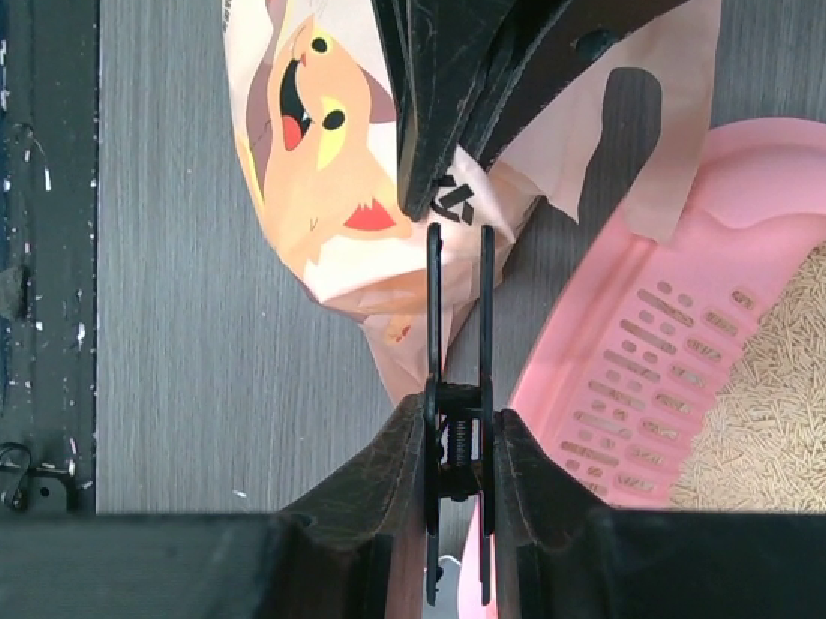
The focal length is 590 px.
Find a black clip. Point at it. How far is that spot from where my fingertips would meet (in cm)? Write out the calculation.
Where the fingertips would meet: pixel (461, 416), depth ≈ 14.9 cm
Black clip: pixel (456, 477), depth ≈ 13.4 cm
Ahead = object depth - fingertip depth = 13.4 - 14.9 = -1.5 cm
Right of the fingertips ≈ -0.1 cm
Down from the fingertips ≈ 1.2 cm
Distance = √(ahead² + right² + down²) = √((-1.5)² + (-0.1)² + 1.2²) = 1.9 cm
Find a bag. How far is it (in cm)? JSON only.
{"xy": [312, 105], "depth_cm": 20.9}
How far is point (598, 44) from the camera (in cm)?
11.4
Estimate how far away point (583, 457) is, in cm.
23.4
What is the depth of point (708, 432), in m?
0.317
